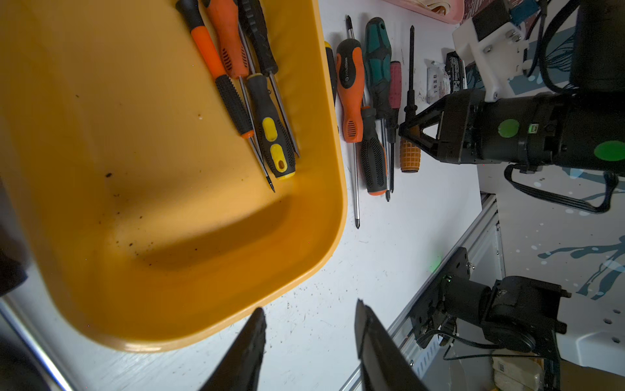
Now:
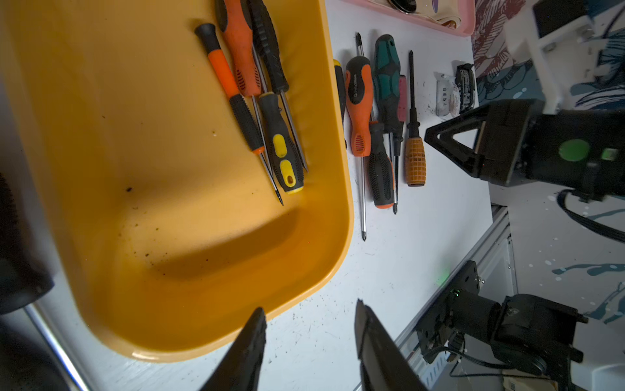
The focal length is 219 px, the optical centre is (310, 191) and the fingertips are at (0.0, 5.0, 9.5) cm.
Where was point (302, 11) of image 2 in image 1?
out of view
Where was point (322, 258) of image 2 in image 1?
[314, 246]
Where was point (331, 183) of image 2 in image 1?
[324, 169]
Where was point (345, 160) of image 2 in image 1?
[337, 144]
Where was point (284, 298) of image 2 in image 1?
[277, 286]
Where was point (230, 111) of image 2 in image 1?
[216, 93]
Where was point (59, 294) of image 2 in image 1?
[32, 288]
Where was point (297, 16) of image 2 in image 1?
out of view
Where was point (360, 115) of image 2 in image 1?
[351, 100]
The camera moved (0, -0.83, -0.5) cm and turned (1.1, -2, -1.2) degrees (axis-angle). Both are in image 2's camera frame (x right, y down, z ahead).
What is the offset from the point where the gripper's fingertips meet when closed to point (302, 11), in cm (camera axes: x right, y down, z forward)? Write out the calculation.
In image 1: out of view, so can't triangulate
Estimated depth ≈ 16.0 cm
Right of the camera ≈ -0.6 cm
Down from the camera ≈ -12.3 cm
From the fingertips = (right, down, depth) − fingertips = (-0.6, -12.3, 16.0) − (0.0, 5.0, 9.5) = (-0.6, -17.3, 6.5) cm
Between the fingers? no
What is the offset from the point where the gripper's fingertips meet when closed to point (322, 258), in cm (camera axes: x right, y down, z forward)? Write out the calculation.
In image 1: (314, 246)
Lens distortion: small
Without the rotation = (314, 246) rotated by (-1.1, 2, 1.2) degrees = (320, 251)
Disparity in y = 251 − 258 = -7 px, too small to triangulate
Estimated depth ≈ 17.9 cm
Right of the camera ≈ 0.9 cm
Down from the camera ≈ 5.1 cm
From the fingertips = (right, down, depth) − fingertips = (0.9, 5.1, 17.9) − (0.0, 5.0, 9.5) = (0.9, 0.1, 8.4) cm
Between the fingers? no
